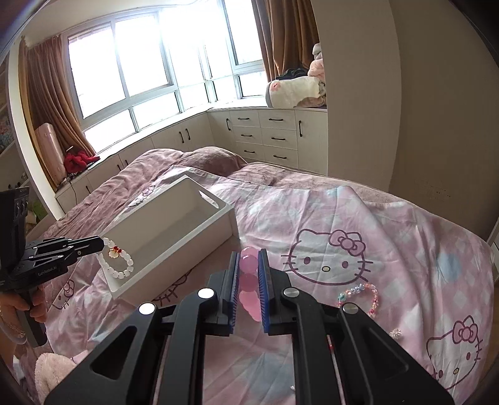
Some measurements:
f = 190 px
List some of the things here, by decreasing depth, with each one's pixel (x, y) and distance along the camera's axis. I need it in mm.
- white drawer cabinet: [220, 123], 1878 mm
- white drawer cabinet: [255, 152], 1809 mm
- white drawer cabinet: [249, 134], 1724 mm
- white drawer cabinet: [282, 156], 1630 mm
- white drawer cabinet: [246, 117], 1617 mm
- white drawer cabinet: [285, 138], 1496 mm
- white drawer cabinet: [269, 118], 1467 mm
- white drawer cabinet: [127, 155], 1435 mm
- white drawer cabinet: [112, 165], 1346 mm
- white drawer cabinet: [312, 127], 1269 mm
- white storage box: [165, 236], 460 mm

